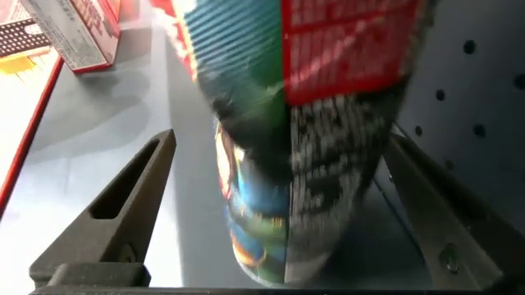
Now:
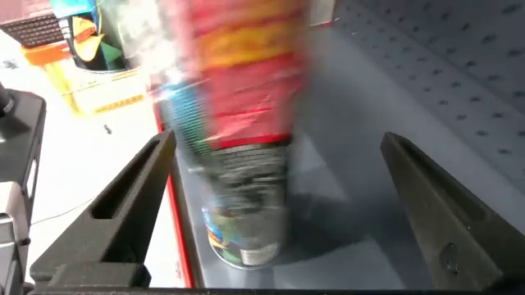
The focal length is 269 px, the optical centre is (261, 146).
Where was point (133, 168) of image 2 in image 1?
on the gripper
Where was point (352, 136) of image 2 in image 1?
hidden
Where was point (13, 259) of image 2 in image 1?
out of view
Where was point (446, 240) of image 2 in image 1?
on the gripper
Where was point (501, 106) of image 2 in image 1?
hidden
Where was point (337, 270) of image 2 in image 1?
out of view
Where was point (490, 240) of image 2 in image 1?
on the gripper
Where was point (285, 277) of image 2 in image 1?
out of view
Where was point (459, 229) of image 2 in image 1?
on the gripper
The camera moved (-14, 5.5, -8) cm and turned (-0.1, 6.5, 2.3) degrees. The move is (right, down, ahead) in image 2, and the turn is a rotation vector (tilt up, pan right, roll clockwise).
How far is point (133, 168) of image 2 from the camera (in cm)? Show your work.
In image 1: it moves with the camera, so can't triangulate
Depth ≈ 9.4 cm
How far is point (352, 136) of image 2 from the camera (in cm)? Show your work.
In image 1: hidden, so can't triangulate
Depth ≈ 29.6 cm
